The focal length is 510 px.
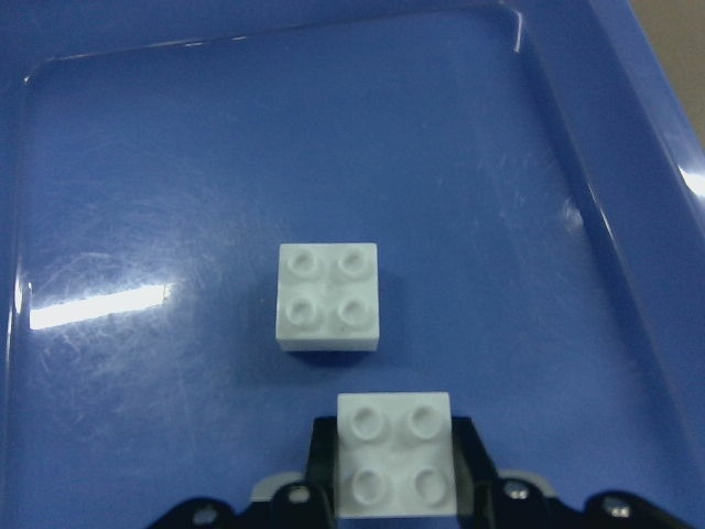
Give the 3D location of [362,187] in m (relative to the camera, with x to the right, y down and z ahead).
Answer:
(0.003, -0.030, 0.199)

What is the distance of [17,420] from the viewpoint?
0.17 metres

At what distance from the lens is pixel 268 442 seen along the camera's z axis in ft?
0.54

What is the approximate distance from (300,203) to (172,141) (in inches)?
2.32

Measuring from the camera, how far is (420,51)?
0.22m

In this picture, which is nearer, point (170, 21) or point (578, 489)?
point (578, 489)

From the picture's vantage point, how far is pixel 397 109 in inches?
8.35

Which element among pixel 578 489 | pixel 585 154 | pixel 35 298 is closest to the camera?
pixel 578 489

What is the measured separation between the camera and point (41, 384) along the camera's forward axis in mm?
170

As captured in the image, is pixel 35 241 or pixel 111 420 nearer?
pixel 111 420

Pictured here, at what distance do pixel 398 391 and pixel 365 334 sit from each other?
2.7 centimetres

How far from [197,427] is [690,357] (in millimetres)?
162

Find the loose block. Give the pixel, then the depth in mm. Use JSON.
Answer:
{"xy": [328, 295], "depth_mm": 162}

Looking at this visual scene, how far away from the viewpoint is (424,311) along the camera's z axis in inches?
7.13

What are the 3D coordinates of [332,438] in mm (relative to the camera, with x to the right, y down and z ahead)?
(-6, 48, 143)

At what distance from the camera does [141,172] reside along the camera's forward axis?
0.20 m

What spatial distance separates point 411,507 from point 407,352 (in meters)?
0.05

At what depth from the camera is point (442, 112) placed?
0.695 ft

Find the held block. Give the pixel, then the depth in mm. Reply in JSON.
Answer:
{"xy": [396, 468], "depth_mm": 139}
